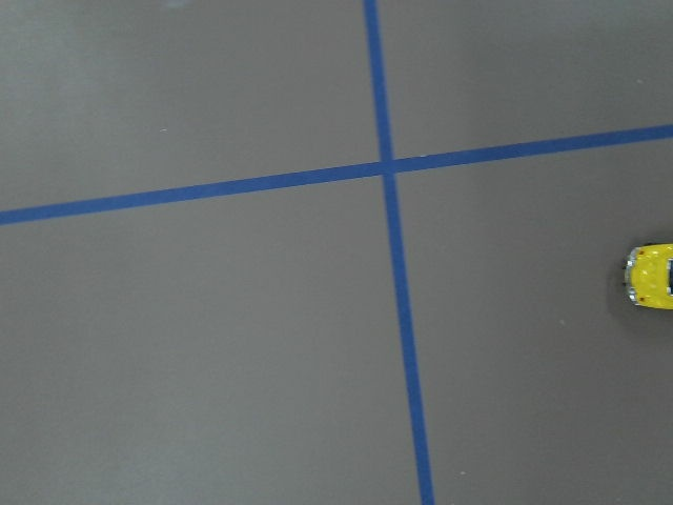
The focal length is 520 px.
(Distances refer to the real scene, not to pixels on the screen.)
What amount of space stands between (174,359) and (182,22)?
9.54 inches

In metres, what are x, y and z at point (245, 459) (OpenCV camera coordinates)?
(-0.097, 0.147, 0.365)

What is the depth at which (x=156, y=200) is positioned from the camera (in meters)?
0.37

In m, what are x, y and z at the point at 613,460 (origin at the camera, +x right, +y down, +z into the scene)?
(0.164, 0.148, 0.364)

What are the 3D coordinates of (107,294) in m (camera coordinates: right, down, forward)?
(-0.197, 0.030, 0.367)

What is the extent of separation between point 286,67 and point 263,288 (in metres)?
0.16

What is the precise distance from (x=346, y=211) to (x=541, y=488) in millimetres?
240

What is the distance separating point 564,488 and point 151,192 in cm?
36.2

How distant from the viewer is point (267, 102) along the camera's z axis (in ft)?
1.21

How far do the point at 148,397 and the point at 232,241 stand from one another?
0.13 meters

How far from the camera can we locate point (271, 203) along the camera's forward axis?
367mm

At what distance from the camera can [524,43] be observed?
36.8 cm

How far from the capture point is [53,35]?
1.215ft

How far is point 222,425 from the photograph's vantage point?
0.36 m

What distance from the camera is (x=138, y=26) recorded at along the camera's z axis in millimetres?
370

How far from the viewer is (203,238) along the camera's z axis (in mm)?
367

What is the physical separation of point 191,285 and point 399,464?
195 millimetres

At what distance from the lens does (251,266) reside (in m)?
0.37
